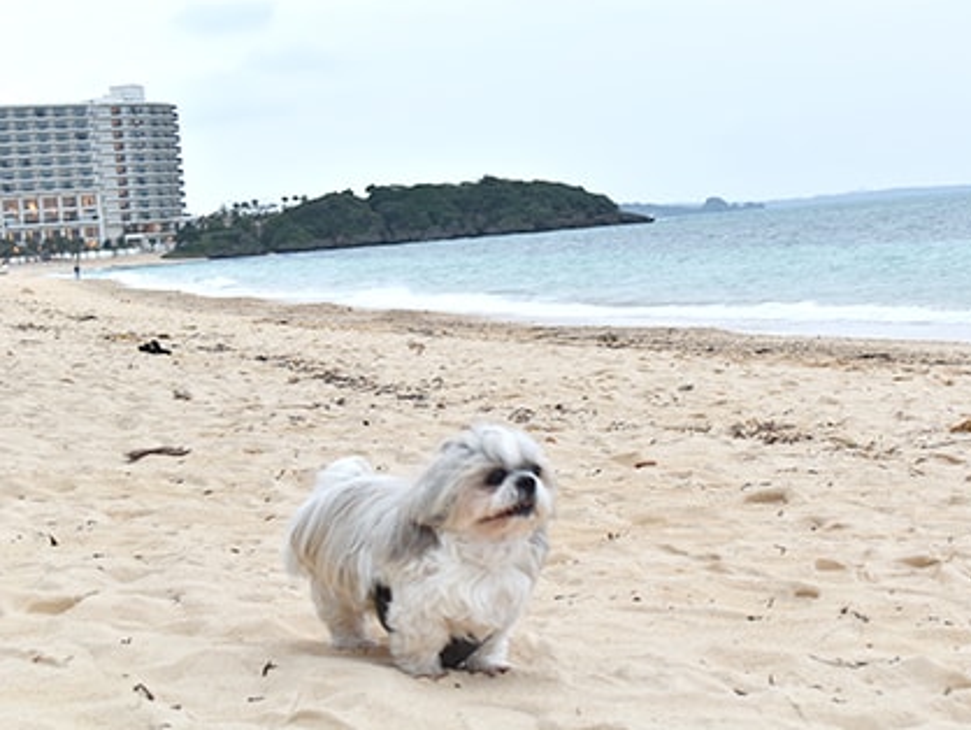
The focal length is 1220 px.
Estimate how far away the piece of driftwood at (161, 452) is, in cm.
732.0
